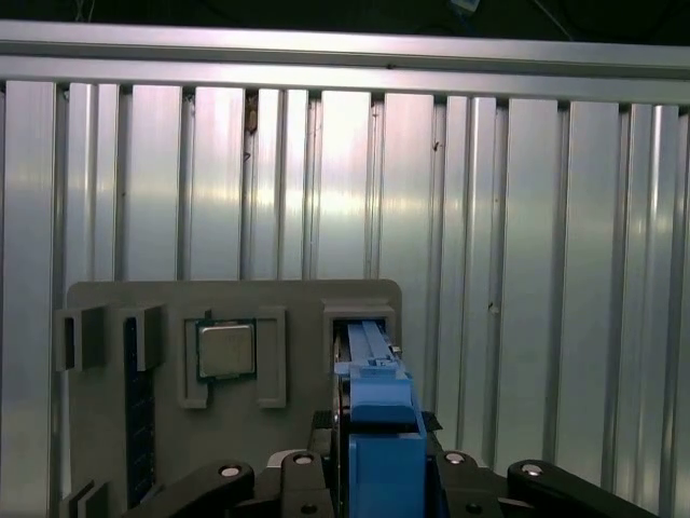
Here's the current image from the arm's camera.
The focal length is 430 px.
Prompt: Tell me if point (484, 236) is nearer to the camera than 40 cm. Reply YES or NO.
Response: YES.

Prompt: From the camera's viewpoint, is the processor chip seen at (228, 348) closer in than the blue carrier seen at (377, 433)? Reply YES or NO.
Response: NO.

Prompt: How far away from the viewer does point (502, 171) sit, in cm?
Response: About 27.4 cm from the camera.

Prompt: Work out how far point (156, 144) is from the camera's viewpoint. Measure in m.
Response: The camera is 0.270 m from point (156, 144).

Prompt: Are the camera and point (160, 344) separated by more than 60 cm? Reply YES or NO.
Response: NO.

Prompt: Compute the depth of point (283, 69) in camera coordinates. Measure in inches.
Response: 10.6 in, roughly.

